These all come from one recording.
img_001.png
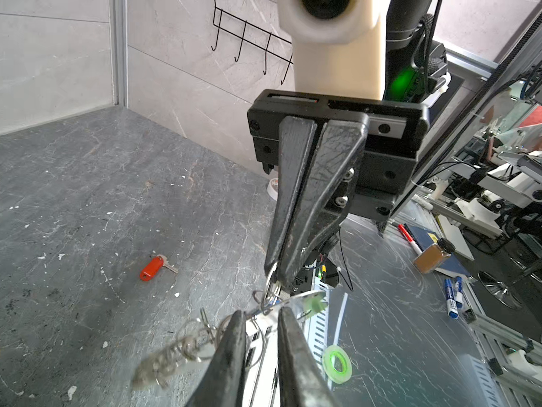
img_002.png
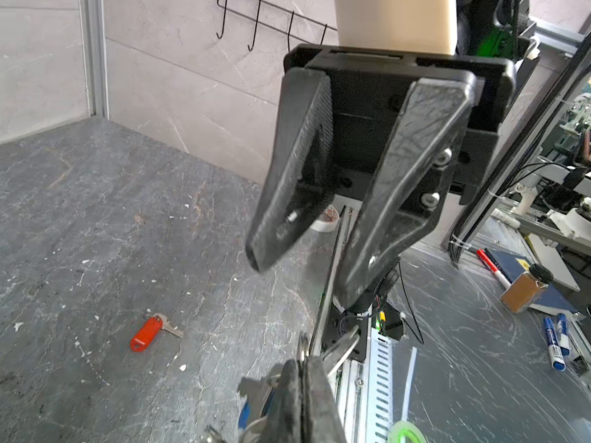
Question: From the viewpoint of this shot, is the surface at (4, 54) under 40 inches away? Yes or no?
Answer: yes

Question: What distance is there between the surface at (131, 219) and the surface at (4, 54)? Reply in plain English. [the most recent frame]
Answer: Straight-line distance, the surface at (131, 219) to the surface at (4, 54): 16.1 inches.

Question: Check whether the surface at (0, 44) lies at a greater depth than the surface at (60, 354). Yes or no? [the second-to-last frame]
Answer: yes

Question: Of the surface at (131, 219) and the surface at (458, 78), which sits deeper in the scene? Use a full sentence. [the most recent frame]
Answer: Of the surface at (131, 219) and the surface at (458, 78), the camera is farther from the surface at (131, 219).

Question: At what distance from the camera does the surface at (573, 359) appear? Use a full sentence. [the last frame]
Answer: From where the picture was taken, the surface at (573, 359) is about 23.5 inches away.

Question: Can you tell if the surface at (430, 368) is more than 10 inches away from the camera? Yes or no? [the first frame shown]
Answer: yes

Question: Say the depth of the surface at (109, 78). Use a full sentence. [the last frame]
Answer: The camera sees the surface at (109, 78) at a depth of 32.2 inches.

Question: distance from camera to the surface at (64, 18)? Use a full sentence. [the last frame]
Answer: The surface at (64, 18) has a depth from the camera of 26.9 inches.

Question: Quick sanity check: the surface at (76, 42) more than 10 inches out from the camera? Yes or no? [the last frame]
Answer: yes

